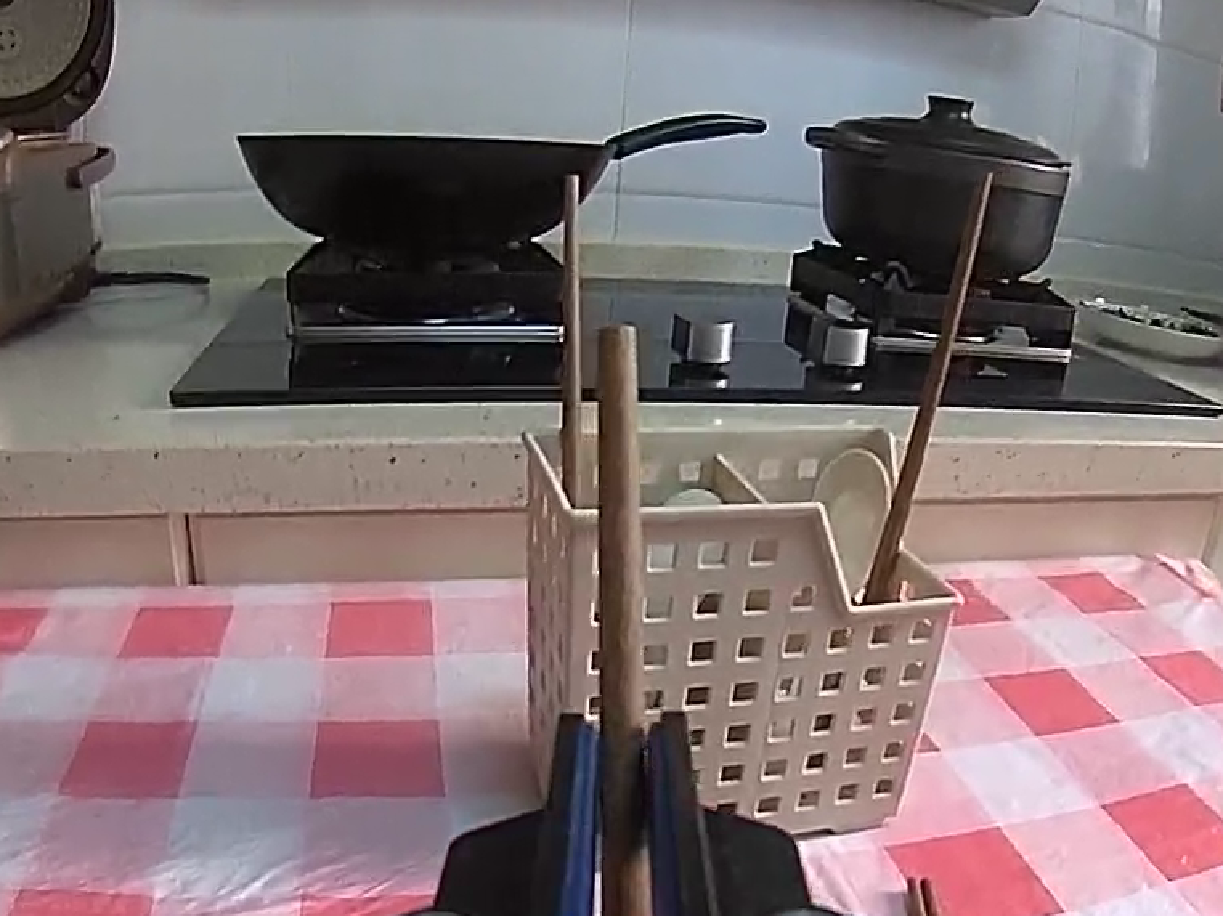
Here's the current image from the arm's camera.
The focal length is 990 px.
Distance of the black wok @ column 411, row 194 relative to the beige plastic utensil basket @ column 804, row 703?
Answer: It's about 49.0 centimeters.
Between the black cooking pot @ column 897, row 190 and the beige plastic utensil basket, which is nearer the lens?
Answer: The beige plastic utensil basket.
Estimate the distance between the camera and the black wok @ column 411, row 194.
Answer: The depth is 67.6 centimeters.
